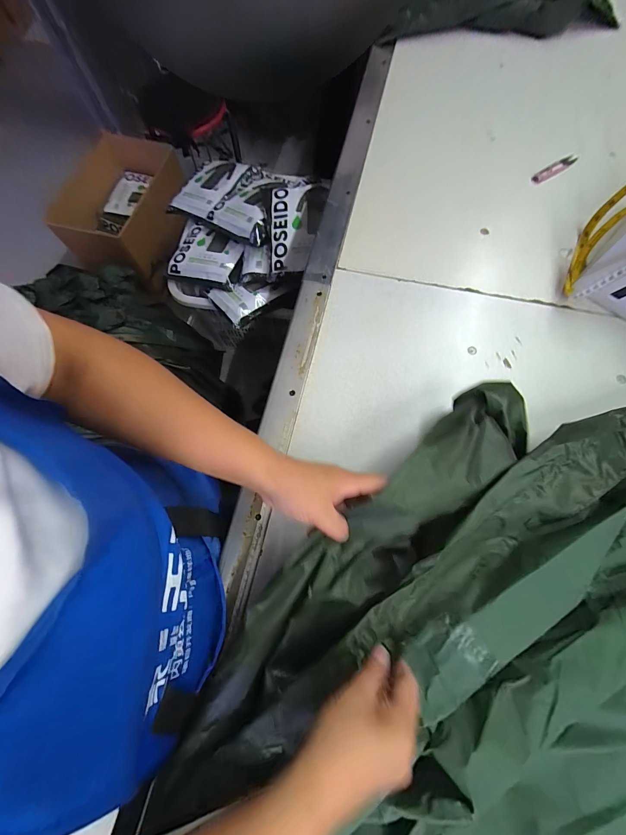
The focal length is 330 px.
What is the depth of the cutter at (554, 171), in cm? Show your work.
Edge pixels: (531, 182), (577, 156)
Actual size across the line of sight ≈ 10.4 cm
Apparent size = √((577 − 531)² + (182 − 156)²) = 53 px
Distance from the camera = focal length × actual size ÷ apparent size = 330 × 10.4 ÷ 53 = 64.8 cm
